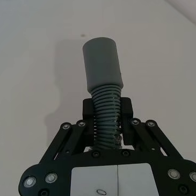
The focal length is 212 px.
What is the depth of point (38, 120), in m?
0.213
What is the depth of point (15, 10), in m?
0.260
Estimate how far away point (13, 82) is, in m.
0.223
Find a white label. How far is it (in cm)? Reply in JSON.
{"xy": [116, 186], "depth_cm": 9.8}
